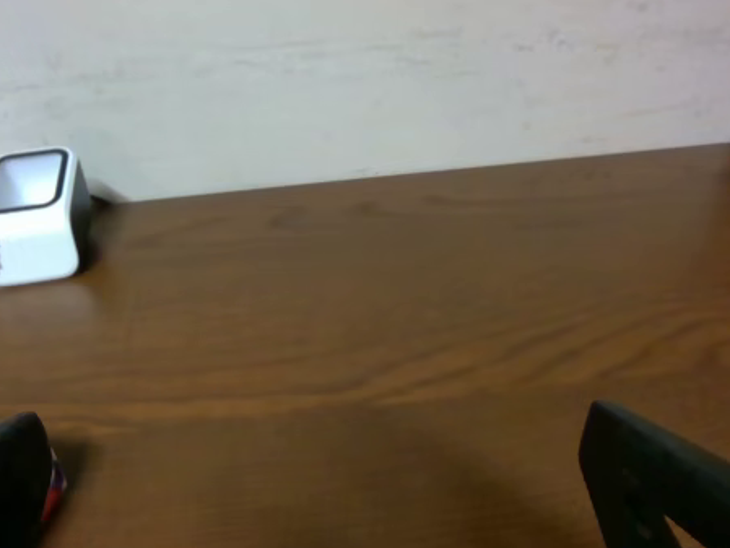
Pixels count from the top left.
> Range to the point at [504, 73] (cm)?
approx. 57.5 cm
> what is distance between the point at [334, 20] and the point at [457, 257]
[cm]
approx. 26.5 cm
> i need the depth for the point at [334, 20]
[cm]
approx. 51.5 cm
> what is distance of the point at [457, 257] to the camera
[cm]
approx. 46.6 cm
